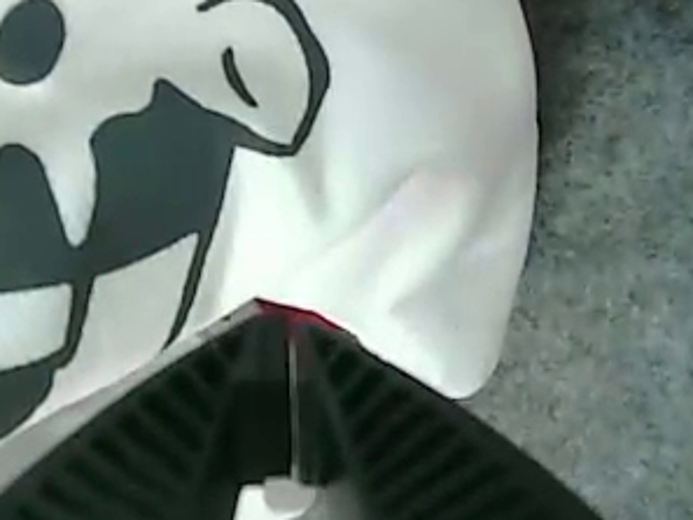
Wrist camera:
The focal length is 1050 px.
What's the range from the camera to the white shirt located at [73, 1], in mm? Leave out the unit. 131
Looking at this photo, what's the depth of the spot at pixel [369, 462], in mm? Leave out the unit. 106
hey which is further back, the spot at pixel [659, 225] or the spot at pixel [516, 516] spot at pixel [659, 225]
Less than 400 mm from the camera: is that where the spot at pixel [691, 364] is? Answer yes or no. yes
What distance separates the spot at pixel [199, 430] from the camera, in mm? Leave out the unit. 108
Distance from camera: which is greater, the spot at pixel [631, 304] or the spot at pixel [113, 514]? spot at pixel [631, 304]
